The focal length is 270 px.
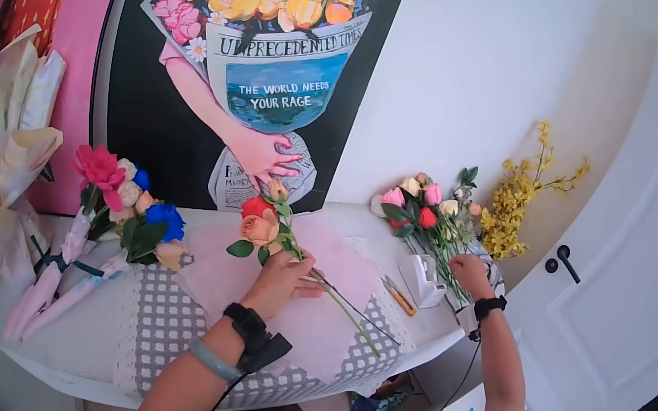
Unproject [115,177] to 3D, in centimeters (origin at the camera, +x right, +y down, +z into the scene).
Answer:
(-27.4, -3.3, 25.8)

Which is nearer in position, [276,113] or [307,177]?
[276,113]

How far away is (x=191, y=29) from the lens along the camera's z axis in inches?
11.84

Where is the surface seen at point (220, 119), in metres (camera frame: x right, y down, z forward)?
(-0.183, -0.142, 0.405)

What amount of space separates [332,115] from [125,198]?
37.5cm

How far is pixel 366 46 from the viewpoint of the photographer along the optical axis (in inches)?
16.20

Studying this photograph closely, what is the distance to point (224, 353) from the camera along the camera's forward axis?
25.3 centimetres

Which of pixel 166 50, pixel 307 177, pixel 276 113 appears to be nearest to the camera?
pixel 166 50

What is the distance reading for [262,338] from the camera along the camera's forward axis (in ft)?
0.948

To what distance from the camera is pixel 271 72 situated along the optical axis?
0.390 metres

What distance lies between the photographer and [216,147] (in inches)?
16.99

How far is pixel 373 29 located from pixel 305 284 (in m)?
0.444

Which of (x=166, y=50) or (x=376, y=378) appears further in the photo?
(x=376, y=378)

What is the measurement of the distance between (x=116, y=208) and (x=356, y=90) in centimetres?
43.7

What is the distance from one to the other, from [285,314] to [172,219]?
21.1 cm

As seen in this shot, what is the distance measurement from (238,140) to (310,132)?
5.23 inches

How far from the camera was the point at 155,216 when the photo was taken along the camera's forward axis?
0.314 meters

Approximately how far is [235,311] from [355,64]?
0.429 m

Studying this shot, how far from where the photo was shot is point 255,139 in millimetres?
450

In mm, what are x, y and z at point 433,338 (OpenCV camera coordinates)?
(196, 257, 439)

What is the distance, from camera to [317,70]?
411mm

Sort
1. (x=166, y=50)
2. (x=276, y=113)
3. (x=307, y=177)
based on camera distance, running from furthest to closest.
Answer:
(x=307, y=177)
(x=276, y=113)
(x=166, y=50)
